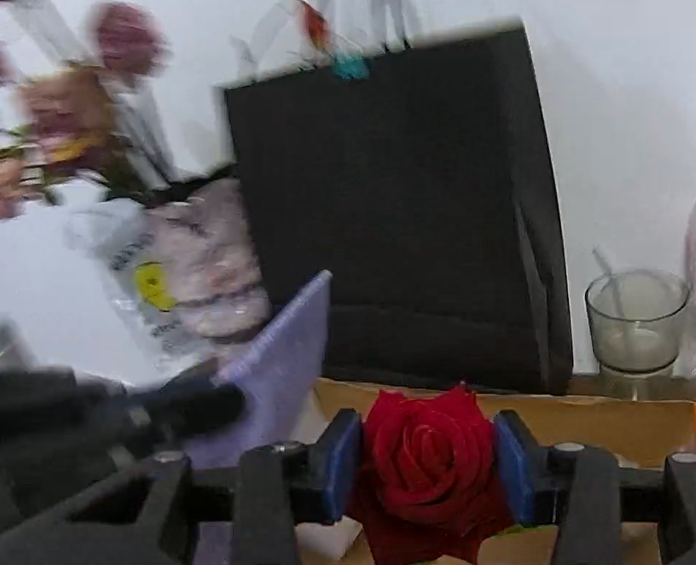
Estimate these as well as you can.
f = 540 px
- Tell me the distance between point (249, 290) and point (66, 257).
[A] 89.7 cm
[B] 141.4 cm
[C] 36.2 cm
[D] 57.0 cm
- [D]
- I'd like the distance from the camera to point (249, 290).
[A] 53.6 cm
[B] 25.7 cm
[C] 111.9 cm
[D] 233.7 cm
- [A]
- Give the depth of point (482, 462) relative to the camera.
[A] 12.2 cm
[B] 26.5 cm
- [A]
- Tell me whether point (646, 508) is closer to the camera than point (591, 163).
[A] Yes
[B] No
- [A]
- What's the depth to point (692, 285)?
[A] 11.3 cm
[B] 35.7 cm
[C] 20.1 cm
[D] 6.4 cm
- [B]
- Pick the farther one: point (66, 257) or point (500, 171).
[A] point (66, 257)
[B] point (500, 171)
- [A]
- If you measured straight from point (692, 285) to point (500, 171) with a ruler, what would you get?
[A] 18.9 cm
[B] 8.6 cm
- [A]
- I'd like to know the distance between point (482, 462) and point (646, 508).
[A] 4.6 cm
[B] 3.0 cm
- [A]
